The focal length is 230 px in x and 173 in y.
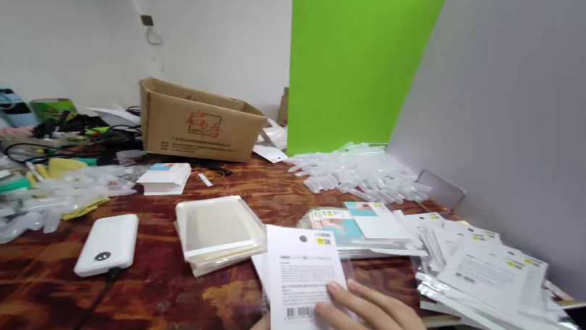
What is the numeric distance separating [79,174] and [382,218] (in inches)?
27.04

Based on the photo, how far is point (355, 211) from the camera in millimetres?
453

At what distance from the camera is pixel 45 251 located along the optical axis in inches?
12.81

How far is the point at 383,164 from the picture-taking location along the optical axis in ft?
2.302

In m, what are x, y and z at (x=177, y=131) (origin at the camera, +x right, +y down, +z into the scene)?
(-0.304, -0.114, 0.604)

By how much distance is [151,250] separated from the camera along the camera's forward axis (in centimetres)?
35.0

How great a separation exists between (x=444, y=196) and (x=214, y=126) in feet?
2.088

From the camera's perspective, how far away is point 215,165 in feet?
2.337

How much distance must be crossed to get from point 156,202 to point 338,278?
18.08 inches

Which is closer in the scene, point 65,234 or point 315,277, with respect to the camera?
point 315,277

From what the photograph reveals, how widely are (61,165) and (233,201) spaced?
44.5cm

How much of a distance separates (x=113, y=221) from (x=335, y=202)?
1.539 feet

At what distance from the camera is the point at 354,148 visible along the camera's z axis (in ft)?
2.608

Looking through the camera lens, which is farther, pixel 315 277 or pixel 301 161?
pixel 301 161

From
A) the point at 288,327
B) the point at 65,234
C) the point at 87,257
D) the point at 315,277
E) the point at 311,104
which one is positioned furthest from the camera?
the point at 311,104

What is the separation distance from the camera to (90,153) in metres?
0.670

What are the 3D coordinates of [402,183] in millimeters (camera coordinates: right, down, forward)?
(295, 69, 635)

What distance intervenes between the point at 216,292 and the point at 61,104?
132.5cm

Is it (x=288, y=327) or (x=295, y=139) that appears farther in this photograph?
(x=295, y=139)

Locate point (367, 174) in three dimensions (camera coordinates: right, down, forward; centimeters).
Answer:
(20.8, 4.0, 66.7)

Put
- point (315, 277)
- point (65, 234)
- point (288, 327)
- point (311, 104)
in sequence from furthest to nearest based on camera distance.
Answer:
point (311, 104), point (65, 234), point (315, 277), point (288, 327)

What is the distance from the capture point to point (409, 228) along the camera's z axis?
424 millimetres

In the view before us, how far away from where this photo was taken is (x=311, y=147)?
2.662ft
